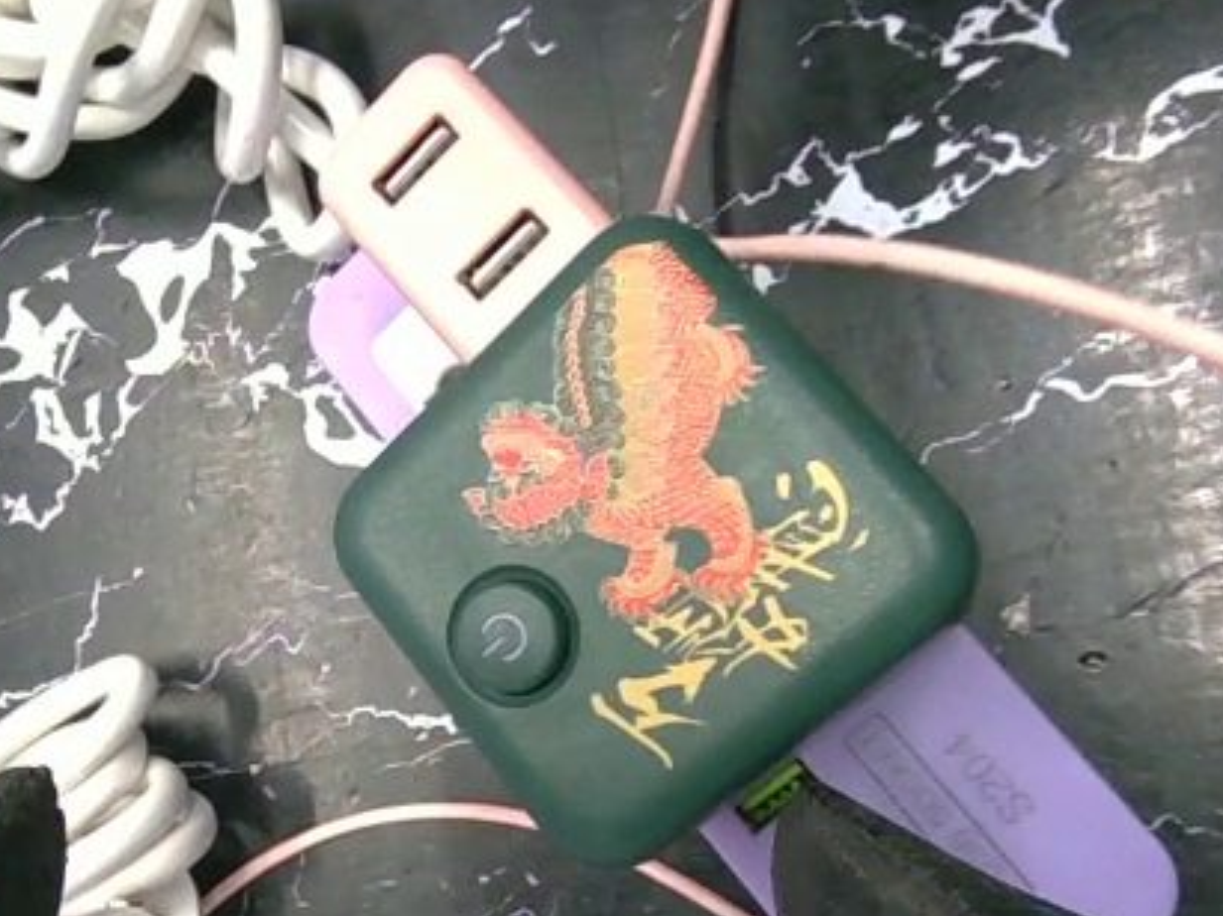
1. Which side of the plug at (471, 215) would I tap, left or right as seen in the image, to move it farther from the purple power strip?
right
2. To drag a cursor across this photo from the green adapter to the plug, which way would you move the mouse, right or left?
left
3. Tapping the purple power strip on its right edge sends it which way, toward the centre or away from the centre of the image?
toward the centre
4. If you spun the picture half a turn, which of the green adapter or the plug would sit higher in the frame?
the green adapter
